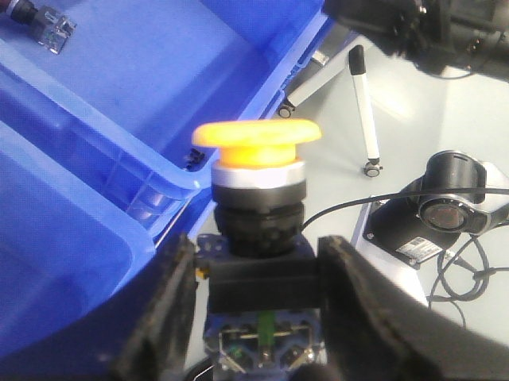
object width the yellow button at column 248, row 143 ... 0.012 m
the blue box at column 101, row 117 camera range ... 0.279 m
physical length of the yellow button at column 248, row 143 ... 0.030 m
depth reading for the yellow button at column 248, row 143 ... 0.098 m
